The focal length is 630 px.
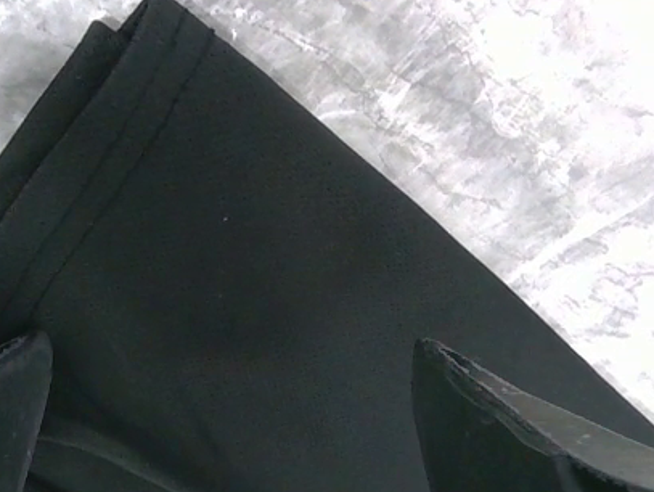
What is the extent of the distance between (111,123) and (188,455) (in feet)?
0.307

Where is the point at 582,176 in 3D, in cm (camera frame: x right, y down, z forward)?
(6.5, -1.8, 17.0)

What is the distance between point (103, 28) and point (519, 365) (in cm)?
14.6

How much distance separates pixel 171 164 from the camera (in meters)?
0.138

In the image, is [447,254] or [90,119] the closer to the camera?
[90,119]

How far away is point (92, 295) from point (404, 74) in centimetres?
8.8

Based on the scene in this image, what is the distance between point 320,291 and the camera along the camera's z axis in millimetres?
164

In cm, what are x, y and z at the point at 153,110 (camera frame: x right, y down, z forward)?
(-3.7, -2.9, 13.2)

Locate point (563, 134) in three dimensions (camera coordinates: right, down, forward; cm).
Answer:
(5.7, -2.7, 16.3)

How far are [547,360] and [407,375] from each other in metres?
0.043

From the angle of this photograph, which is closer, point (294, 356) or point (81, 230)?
point (81, 230)

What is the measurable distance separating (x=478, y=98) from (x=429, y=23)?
2.2 centimetres

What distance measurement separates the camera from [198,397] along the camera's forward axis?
163mm

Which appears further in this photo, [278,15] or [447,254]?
[447,254]

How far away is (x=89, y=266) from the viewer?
0.464 ft

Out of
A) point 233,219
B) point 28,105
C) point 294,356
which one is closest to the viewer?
point 28,105

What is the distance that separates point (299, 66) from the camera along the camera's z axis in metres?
0.137

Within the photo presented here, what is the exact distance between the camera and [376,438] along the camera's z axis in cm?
18.9

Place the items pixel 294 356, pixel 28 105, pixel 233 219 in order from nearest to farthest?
pixel 28 105, pixel 233 219, pixel 294 356

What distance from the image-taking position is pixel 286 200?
15.0cm

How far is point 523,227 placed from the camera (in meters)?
0.171

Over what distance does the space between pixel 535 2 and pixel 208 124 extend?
3.04 inches

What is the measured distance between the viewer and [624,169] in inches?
6.80
